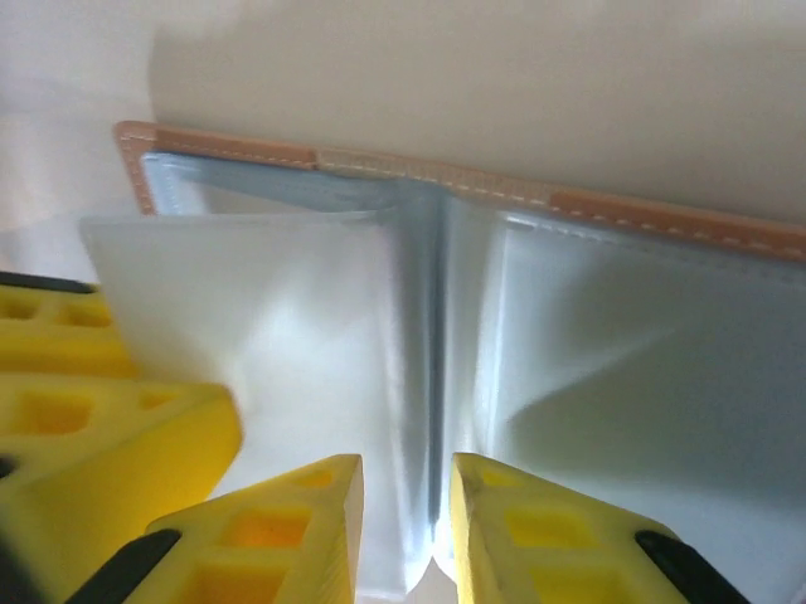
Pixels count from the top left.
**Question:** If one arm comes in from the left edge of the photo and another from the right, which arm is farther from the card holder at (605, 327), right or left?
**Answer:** left

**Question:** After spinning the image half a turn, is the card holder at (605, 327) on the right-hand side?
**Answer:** no

